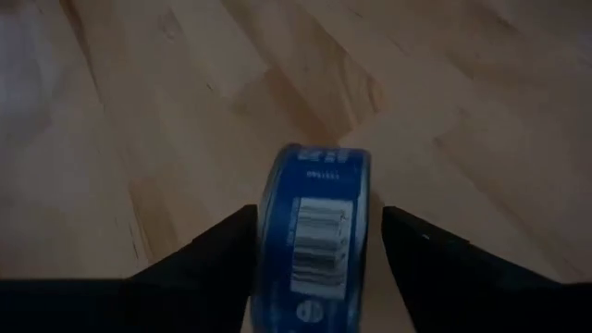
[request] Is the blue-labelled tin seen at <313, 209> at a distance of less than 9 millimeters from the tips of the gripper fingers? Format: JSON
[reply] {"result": false}
